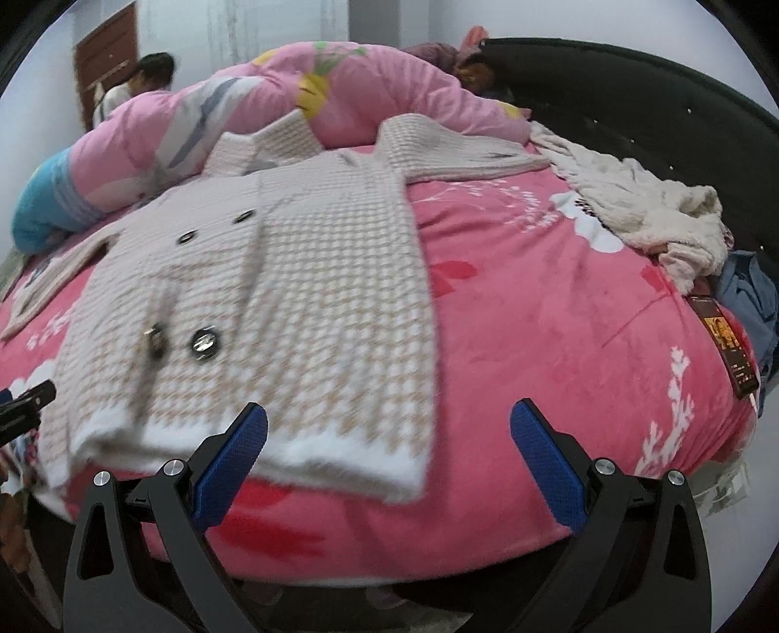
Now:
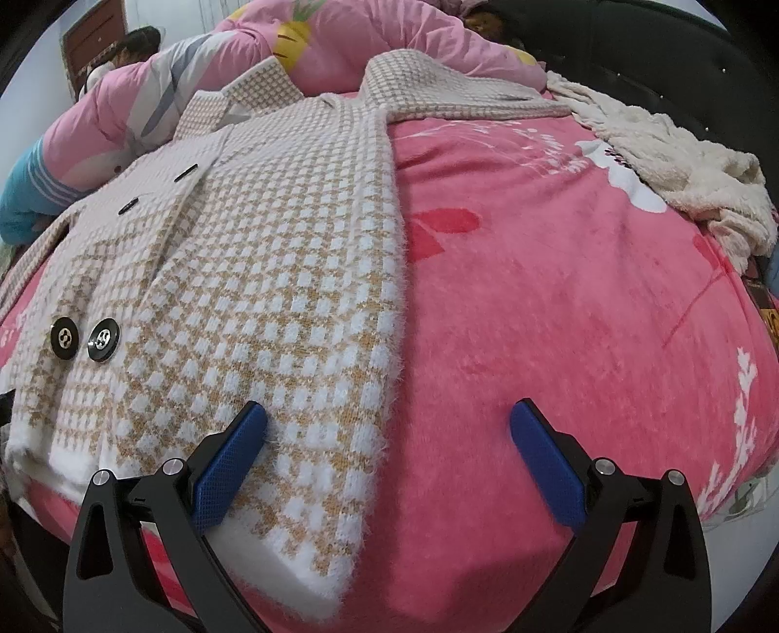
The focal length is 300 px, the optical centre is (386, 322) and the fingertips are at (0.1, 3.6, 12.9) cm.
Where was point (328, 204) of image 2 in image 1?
[375, 256]
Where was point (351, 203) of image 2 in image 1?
[391, 256]
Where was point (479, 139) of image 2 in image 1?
[474, 202]
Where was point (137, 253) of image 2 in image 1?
[225, 280]
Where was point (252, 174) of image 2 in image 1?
[307, 225]
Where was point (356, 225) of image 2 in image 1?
[399, 272]
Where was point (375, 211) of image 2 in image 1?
[412, 264]
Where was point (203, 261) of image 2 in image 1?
[284, 291]
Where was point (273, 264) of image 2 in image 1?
[343, 295]
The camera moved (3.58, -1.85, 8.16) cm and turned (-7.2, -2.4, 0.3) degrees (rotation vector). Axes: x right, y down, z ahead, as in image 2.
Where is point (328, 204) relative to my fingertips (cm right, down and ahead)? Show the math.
Match in image 1: (375, 256)
Lens distortion: small
With the camera's turn undone = (375, 256) rotated by (7.2, 2.4, -0.3) degrees = (387, 215)
Disparity in x = 387 - 328 = 59 px
Pixels from centre = 387 - 386 = 1 px
Depth = (focal length * move right - pixels from centre * move ahead) / disparity = (300 * 3.58 - 1 * 8.16) / 59 = (1074 - 8.16) / 59 = 1065.84 / 59 = 18.1 cm
Right of the camera: about -3.7 cm
Down from the camera: about -7.5 cm
Offset = (right, down, depth) - fingertips = (-3.7, -7.5, 18.1) - (0.1, 3.6, 12.9) = (-3.8, -11.1, 5.2) cm
Between the fingers? no
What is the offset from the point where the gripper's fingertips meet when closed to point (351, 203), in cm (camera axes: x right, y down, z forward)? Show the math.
Match in image 1: (391, 256)
Lens distortion: small
With the camera's turn undone = (391, 256) rotated by (7.2, 2.4, -0.3) degrees = (404, 215)
Disparity in x = 404 - 351 = 53 px
Pixels from centre = 404 - 386 = 18 px
Depth = (focal length * move right - pixels from centre * move ahead) / disparity = (300 * 3.58 - 18 * 8.16) / 53 = (1074 - 146.88) / 53 = 927.12 / 53 = 17.5 cm
Right of the camera: about -2.2 cm
Down from the camera: about -7.3 cm
Offset = (right, down, depth) - fingertips = (-2.2, -7.3, 17.5) - (0.1, 3.6, 12.9) = (-2.3, -10.9, 4.6) cm
Between the fingers? no
